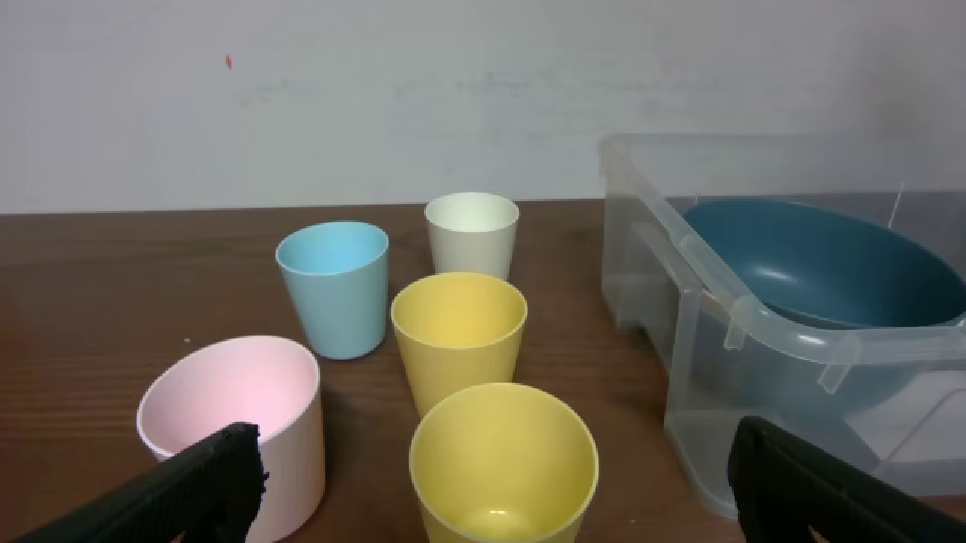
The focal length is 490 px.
> if the fingers only open to 10 cm, is the light blue cup at [334, 255] too wide for them?
no
> Using the pink cup at [246, 379] as the anchor, which vertical direction in the image is the light blue cup at [334, 255]? Answer up or down.
up
> Using the yellow cup at [458, 311] as the anchor, say whether the pink cup at [246, 379] is right or left of it in the image.
left
> From the yellow cup at [458, 311] to the light blue cup at [334, 255]: what is the 3D move in camera-relative left/right, up/down and forward/back? Report lengths in cm. Count right and up and forward as positive.
-9.5, +3.8, +4.7
